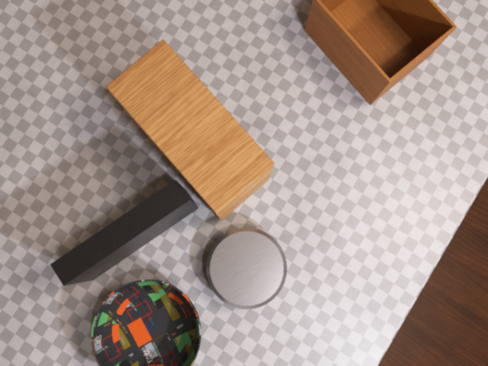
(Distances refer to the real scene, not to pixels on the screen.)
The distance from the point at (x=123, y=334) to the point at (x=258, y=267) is 17 centimeters.
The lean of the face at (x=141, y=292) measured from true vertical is 37 deg.
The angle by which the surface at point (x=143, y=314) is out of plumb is 90 deg.
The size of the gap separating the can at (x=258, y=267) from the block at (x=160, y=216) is 4 centimeters.
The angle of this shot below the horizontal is 83 deg.
